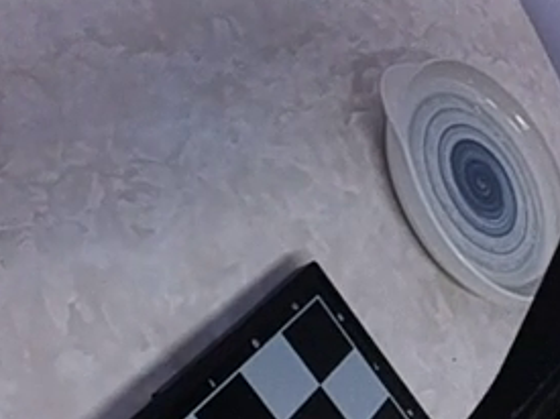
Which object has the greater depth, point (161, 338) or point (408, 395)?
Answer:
Point (408, 395) is more distant.
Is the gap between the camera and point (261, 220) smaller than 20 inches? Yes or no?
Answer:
Yes.
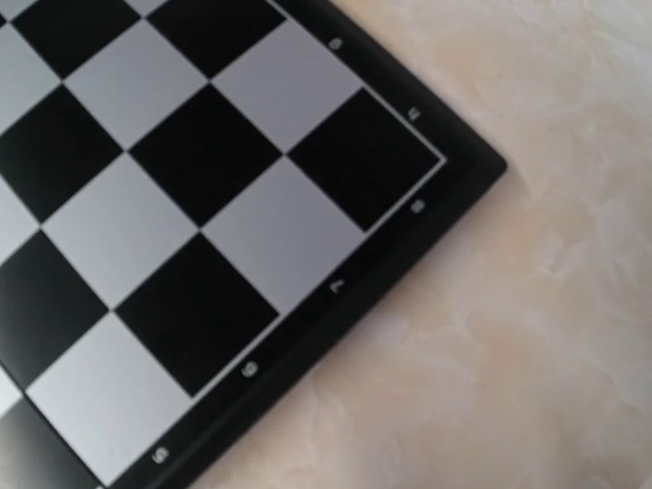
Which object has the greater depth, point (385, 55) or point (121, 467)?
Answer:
Point (385, 55) is more distant.
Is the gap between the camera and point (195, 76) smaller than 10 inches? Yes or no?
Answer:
Yes.
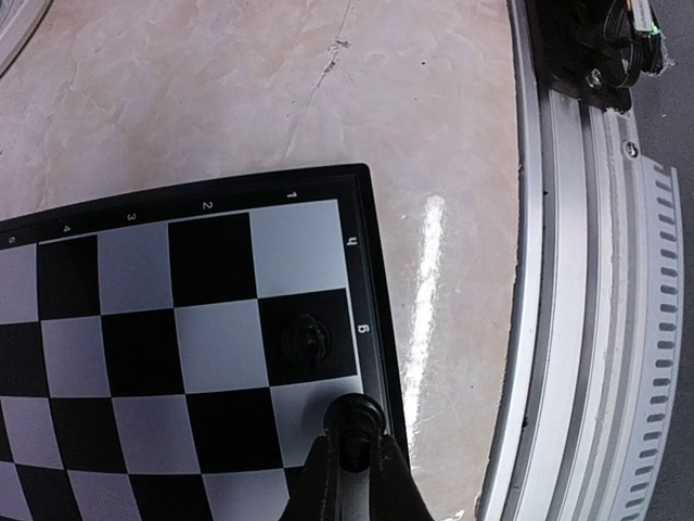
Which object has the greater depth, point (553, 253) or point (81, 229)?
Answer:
Point (553, 253) is more distant.
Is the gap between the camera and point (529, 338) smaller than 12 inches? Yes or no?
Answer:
Yes.
